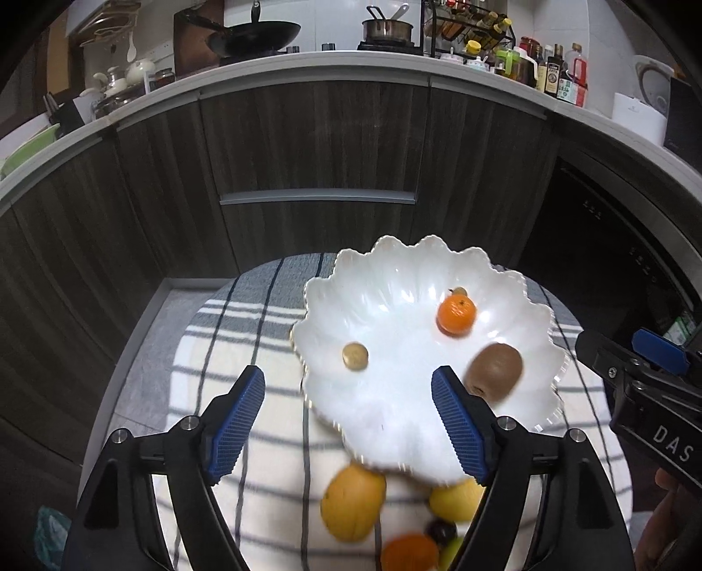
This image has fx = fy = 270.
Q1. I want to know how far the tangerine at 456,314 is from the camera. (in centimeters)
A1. 29 centimeters

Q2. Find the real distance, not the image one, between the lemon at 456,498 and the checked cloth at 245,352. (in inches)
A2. 10 inches

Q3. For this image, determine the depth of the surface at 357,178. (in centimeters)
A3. 68 centimeters

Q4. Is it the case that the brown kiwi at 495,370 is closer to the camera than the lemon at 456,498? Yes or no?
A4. No

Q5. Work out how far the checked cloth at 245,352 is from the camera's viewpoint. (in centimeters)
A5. 29 centimeters

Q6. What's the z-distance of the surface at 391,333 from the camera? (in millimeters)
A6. 309 millimeters

